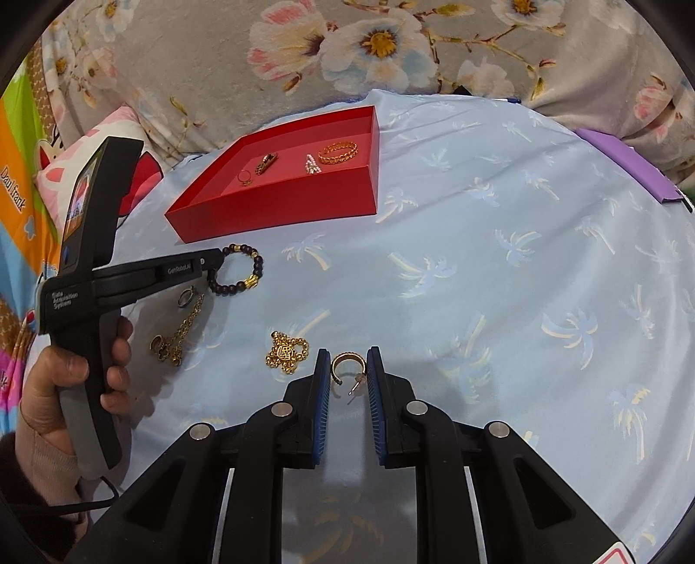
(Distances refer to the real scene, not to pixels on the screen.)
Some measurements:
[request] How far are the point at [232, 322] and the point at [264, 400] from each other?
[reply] 7.2 centimeters
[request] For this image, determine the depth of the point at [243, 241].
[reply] 25.7 centimeters
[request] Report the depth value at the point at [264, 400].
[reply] 14.4 centimeters
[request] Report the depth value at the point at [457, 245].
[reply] 19.2 centimeters
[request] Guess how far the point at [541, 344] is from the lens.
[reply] 12.6 centimeters
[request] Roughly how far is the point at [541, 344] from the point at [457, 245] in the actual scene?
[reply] 9.8 centimeters
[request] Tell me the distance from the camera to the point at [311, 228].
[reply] 24.3 centimeters
